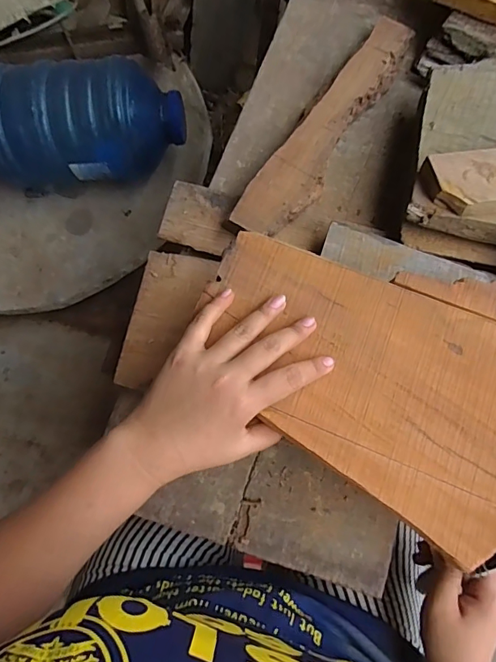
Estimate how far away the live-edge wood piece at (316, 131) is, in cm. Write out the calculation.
Edge pixels: (411, 29), (251, 231)
Physical size ≈ 29.5 cm
Size in pixels = √((411 − 251)² + (231 − 29)²) = 258 px
Focal length ≈ 450 px
Distance from the camera = focal length × physical size ÷ size in pixels = 450 × 29.5 ÷ 258 = 51.5 cm
